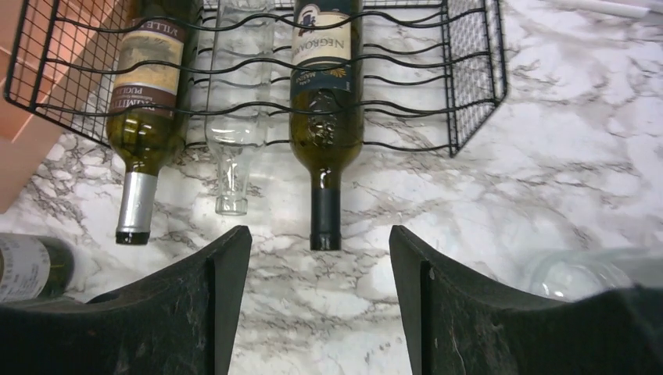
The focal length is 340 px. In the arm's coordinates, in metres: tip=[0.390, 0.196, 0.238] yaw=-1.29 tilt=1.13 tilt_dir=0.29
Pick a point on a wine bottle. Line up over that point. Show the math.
Wine bottle: pixel (35, 255)
Where the gripper would land: (336, 260)
Error right in the image ≈ -0.286 m
Error up in the image ≈ 0.003 m
Image right, in the arm's axes = (cos(yaw), sin(yaw)) = (cos(-1.29), sin(-1.29)) = (0.277, -0.961)
Image up, in the arm's axes = (-sin(yaw), cos(yaw)) = (0.961, 0.277)
Move = error right · image right + error up · image up = -0.286 · (0.277, -0.961) + 0.003 · (0.961, 0.277) = (-0.076, 0.276) m
New position = tip + move = (0.390, 0.196) + (-0.076, 0.276) = (0.314, 0.472) m
Distance to move = √((-0.076)² + 0.276²) = 0.286 m
Lined up already (within 0.02 m)? 0.286 ≥ 0.02, so no
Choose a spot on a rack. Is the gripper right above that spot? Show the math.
Rack: pixel (454, 66)
Where the gripper would land: (336, 260)
Error right in the image ≈ 0.141 m
Error up in the image ≈ 0.222 m
Image right, in the arm's axes = (cos(yaw), sin(yaw)) = (cos(-1.29), sin(-1.29)) = (0.277, -0.961)
Image up, in the arm's axes = (-sin(yaw), cos(yaw)) = (0.961, 0.277)
Move = error right · image right + error up · image up = 0.141 · (0.277, -0.961) + 0.222 · (0.961, 0.277) = (0.252, -0.074) m
New position = tip + move = (0.390, 0.196) + (0.252, -0.074) = (0.642, 0.122) m
Distance to move = √(0.252² + (-0.074)²) = 0.263 m
Lined up (within 0.02 m)? 0.263 ≥ 0.02, so no
